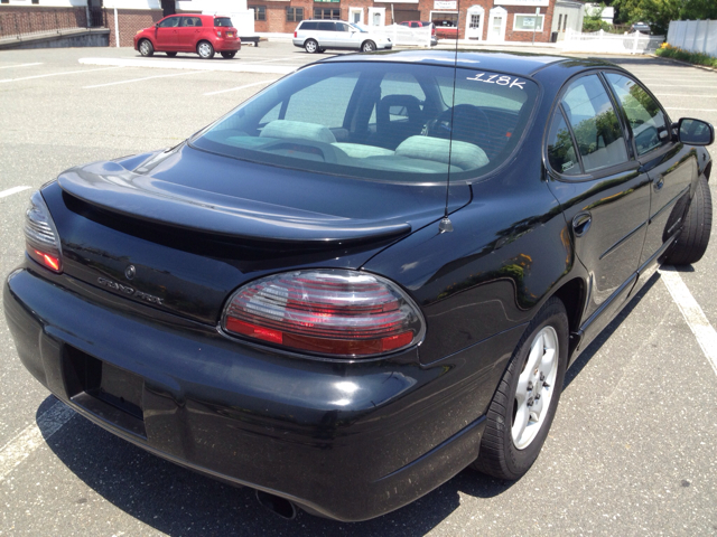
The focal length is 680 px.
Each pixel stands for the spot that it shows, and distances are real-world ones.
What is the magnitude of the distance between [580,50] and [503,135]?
4923 cm

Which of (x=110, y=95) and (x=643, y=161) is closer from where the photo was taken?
(x=643, y=161)

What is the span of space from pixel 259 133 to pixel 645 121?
7.50 feet

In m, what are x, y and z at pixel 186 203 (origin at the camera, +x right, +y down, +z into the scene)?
(-0.54, -0.21, 2.12)

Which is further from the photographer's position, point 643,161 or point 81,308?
point 643,161

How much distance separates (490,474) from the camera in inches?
99.7

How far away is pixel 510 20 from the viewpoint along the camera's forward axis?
200 ft

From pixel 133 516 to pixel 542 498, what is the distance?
149cm

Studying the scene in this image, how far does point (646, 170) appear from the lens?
11.6 ft

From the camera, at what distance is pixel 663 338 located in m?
4.02

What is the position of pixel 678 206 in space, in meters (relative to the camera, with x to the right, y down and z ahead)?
(2.05, -0.40, 4.33)

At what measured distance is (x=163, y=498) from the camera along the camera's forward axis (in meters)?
2.45

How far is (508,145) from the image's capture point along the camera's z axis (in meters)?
2.63

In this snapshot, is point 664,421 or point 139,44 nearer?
point 664,421

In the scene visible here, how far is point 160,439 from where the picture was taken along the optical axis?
2047 mm

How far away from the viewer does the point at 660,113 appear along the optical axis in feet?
13.8

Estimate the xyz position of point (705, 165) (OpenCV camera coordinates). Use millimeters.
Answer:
(2502, -748, 4875)

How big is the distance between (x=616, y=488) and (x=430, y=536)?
2.66 feet

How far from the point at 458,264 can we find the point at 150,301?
946 millimetres

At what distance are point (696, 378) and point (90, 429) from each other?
2.98 m

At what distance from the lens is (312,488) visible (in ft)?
6.17

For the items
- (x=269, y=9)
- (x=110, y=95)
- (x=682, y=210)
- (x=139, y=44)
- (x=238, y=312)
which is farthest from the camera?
(x=269, y=9)

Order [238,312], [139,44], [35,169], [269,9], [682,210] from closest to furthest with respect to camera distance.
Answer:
1. [238,312]
2. [682,210]
3. [35,169]
4. [139,44]
5. [269,9]
